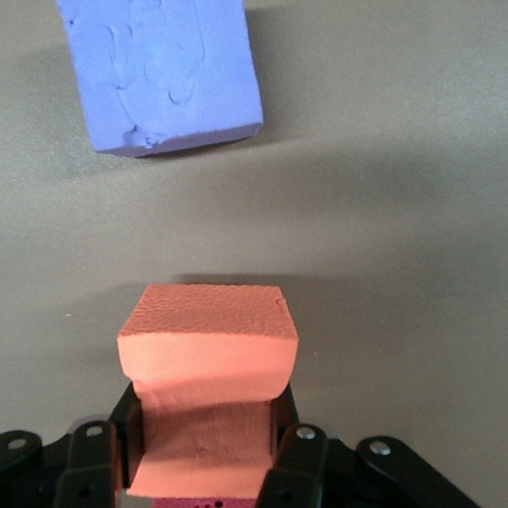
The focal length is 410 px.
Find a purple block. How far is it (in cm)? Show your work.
Pixel: (167, 84)
Edge pixels: (78, 82), (250, 51)
Size in the image = sqrt((250 - 78)^2 + (82 - 51)^2) = 175 px
Real size: about 5.9 cm
Distance = focal length * real size / size in the image = 410 * 5.9 / 175 = 13.8 cm
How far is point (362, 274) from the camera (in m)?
0.214
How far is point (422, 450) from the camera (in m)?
0.236
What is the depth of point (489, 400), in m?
0.230
